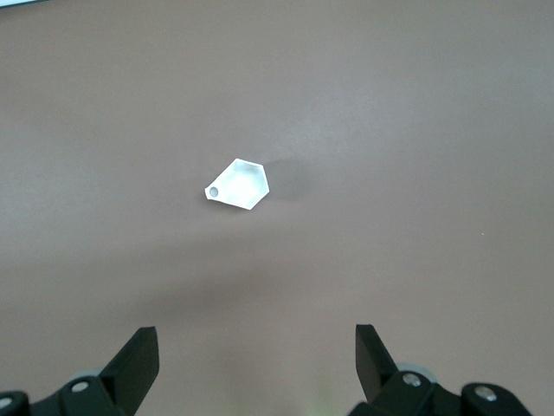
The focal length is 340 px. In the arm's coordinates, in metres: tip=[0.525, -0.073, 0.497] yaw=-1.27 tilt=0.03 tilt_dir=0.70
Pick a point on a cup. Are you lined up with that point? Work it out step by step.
Cup: pixel (236, 185)
Where the gripper would land: (274, 218)
Gap right in the picture ≈ -0.064 m
Gap up in the picture ≈ 0.067 m
Picture right, in the arm's axes = (cos(yaw), sin(yaw)) = (cos(-1.27), sin(-1.27)) = (0.296, -0.955)
Picture up, in the arm's axes = (-sin(yaw), cos(yaw)) = (0.955, 0.296)
Move = gap right · picture right + gap up · picture up = -0.064 · (0.296, -0.955) + 0.067 · (0.955, 0.296) = (0.045, 0.081) m
Goal = tip + move = (0.525, -0.073) + (0.045, 0.081) = (0.570, 0.008) m
Length of the move = √(0.045² + 0.081²) = 0.093 m
Lined up (within 0.02 m)? 0.093 ≥ 0.02, so no
